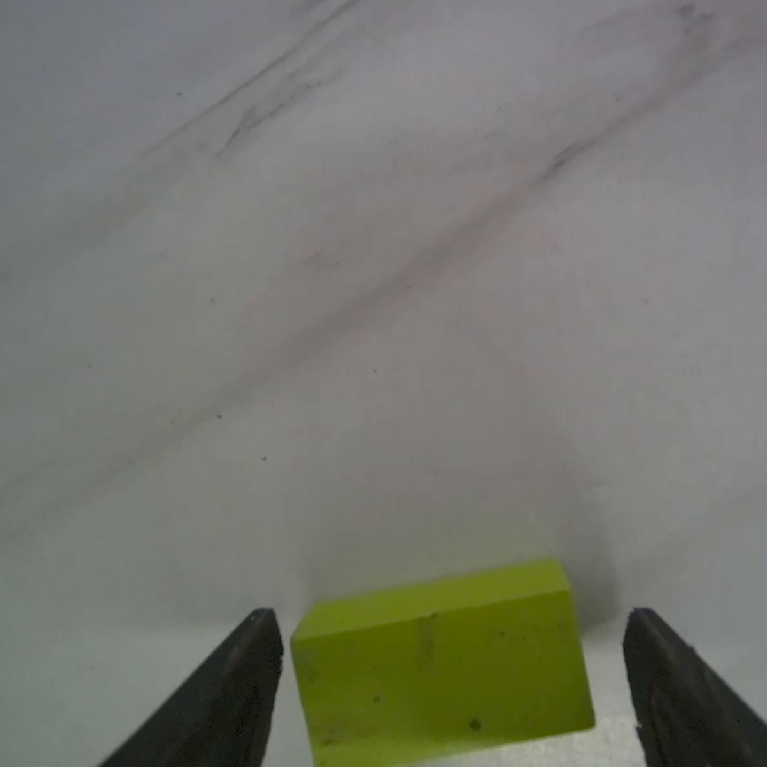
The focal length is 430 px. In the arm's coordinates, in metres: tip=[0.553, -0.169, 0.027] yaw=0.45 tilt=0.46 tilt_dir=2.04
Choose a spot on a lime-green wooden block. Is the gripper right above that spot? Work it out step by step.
Lime-green wooden block: at (440, 664)
Going straight down, the gripper lands at: (443, 629)
Error right in the picture ≈ 0.000 m
Error up in the picture ≈ -0.001 m
Picture right, in the arm's axes = (cos(yaw), sin(yaw)) = (cos(0.45), sin(0.45)) = (0.900, 0.435)
Picture up, in the arm's axes = (-sin(yaw), cos(yaw)) = (-0.435, 0.900)
Move = error right × picture right + error up × picture up = 0.000 × (0.900, 0.435) + (-0.001) × (-0.435, 0.900) = (0.000, -0.001) m
New position = tip + move = (0.553, -0.169) + (0.000, -0.001) = (0.553, -0.170) m
Length of the move = √(0.000² + (-0.001)²) = 0.001 m
Lined up (within 0.02 m)? 0.001 < 0.02, so yes
